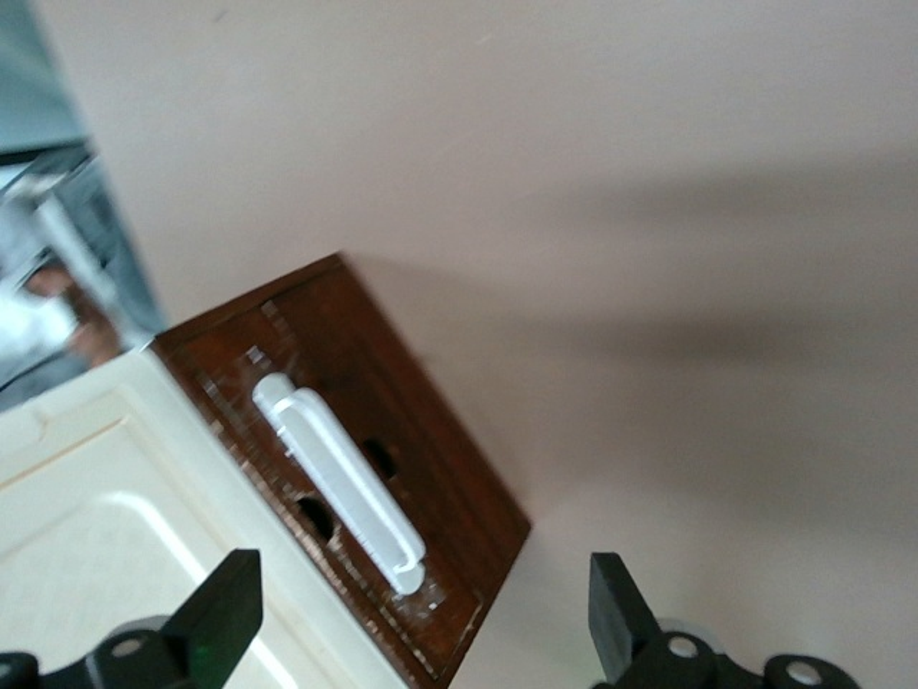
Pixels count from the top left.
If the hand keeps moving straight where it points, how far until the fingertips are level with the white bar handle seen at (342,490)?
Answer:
25.6 cm forward.
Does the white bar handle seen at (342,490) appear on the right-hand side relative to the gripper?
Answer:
no
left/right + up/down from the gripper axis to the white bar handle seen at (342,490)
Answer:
8.1 cm left / 9.8 cm down.
